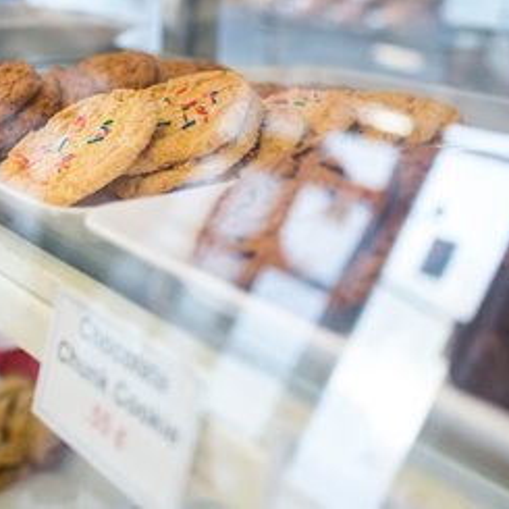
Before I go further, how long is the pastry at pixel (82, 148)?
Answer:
approximately 0.082 m
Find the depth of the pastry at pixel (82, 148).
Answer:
approximately 0.797 m
